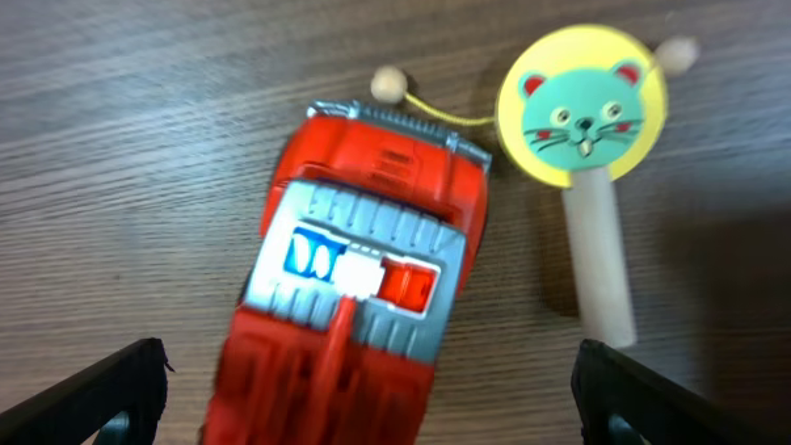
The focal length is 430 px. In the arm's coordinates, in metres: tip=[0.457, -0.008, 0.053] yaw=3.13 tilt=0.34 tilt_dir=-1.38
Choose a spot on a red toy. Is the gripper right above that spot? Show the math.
Red toy: at (373, 226)
Spot straight below the gripper: (368, 360)
Error right in the picture ≈ 0.002 m
Error up in the picture ≈ 0.031 m
Picture right, in the arm's axes = (cos(yaw), sin(yaw)) = (cos(3.13), sin(3.13)) = (-1.000, 0.012)
Picture up, in the arm's axes = (-sin(yaw), cos(yaw)) = (-0.012, -1.000)
Move = error right × picture right + error up × picture up = 0.002 × (-1.000, 0.012) + 0.031 × (-0.012, -1.000) = (-0.002, -0.031) m
Goal = tip + move = (0.457, -0.008) + (-0.002, -0.031) = (0.455, -0.039) m
Distance to move = √((-0.002)² + (-0.031)²) = 0.031 m
Lined up (within 0.02 m)? 0.031 ≥ 0.02, so no
